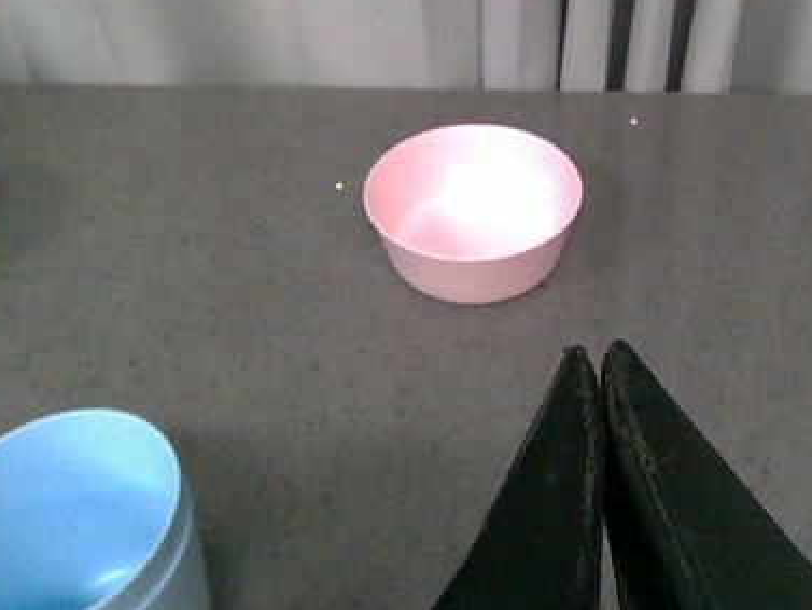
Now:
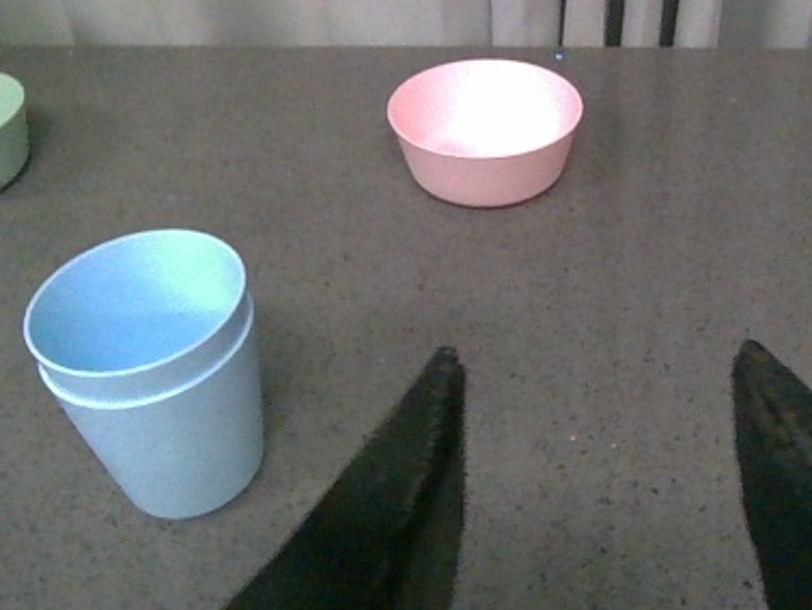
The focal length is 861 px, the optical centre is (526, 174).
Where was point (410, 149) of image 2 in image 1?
[387, 242]
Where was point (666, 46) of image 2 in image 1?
[673, 90]
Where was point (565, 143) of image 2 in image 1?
[561, 237]
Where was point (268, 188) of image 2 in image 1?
[231, 273]
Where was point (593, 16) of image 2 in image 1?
[594, 55]
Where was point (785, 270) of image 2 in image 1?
[807, 390]
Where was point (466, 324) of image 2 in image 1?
[448, 461]
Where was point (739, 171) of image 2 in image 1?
[755, 253]
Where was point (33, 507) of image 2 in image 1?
out of view
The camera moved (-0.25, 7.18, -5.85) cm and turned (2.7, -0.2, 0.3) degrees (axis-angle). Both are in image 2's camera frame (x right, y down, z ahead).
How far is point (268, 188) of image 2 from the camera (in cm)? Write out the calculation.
Match in image 1: (231, 273)
Lens distortion: small
Corrected for the turn = (231, 273) rotated by (-2.7, 0.2, -0.3) degrees = (233, 316)
Parallax in y = 316 - 188 = 128 px
Pixels from centre = 316 - 174 = 142 px
Depth = (focal length * move down - pixels from centre * move ahead) / parallax = (861 * 7.18 - 142 * (-5.85)) / 128 = (6181.98 - (-830.7)) / 128 = 7012.68 / 128 = 54.8 cm
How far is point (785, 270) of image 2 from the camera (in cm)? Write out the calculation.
Match in image 1: (807, 390)
Lens distortion: small
Corrected for the turn = (807, 390) rotated by (-2.7, 0.2, -0.3) degrees = (815, 432)
Parallax in y = 432 - 270 = 162 px
Pixels from centre = 432 - 174 = 258 px
Depth = (focal length * move down - pixels from centre * move ahead) / parallax = (861 * 7.18 - 258 * (-5.85)) / 162 = (6181.98 - (-1509.3)) / 162 = 7691.28 / 162 = 47.5 cm
